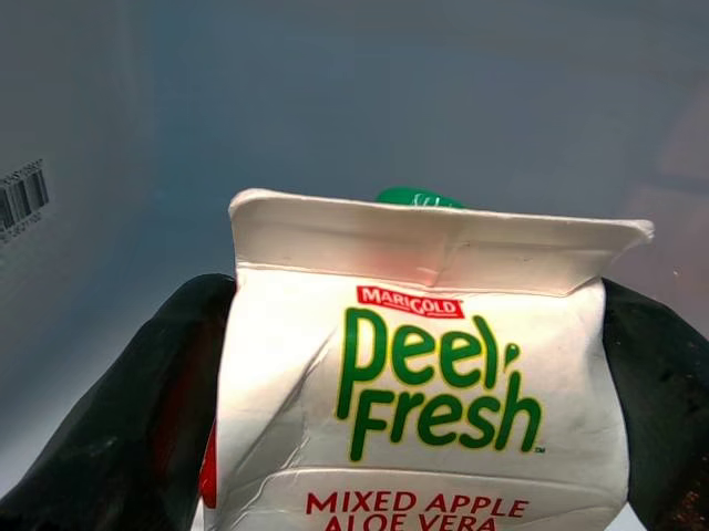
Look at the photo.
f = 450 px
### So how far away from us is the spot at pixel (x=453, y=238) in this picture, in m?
approx. 0.07 m

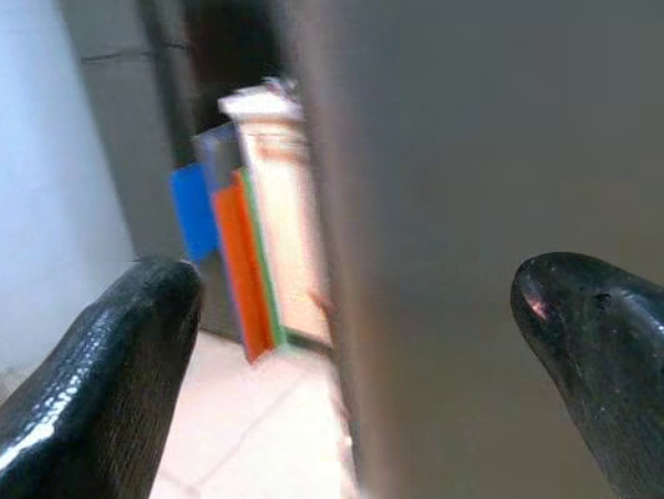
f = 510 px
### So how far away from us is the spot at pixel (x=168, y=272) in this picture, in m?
approx. 0.09 m

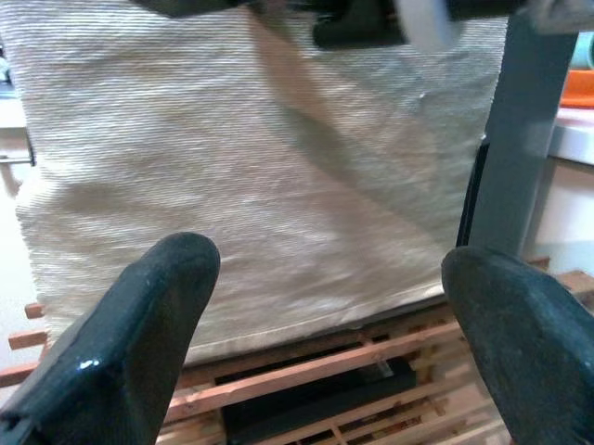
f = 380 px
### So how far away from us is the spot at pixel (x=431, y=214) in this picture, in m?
approx. 0.33 m

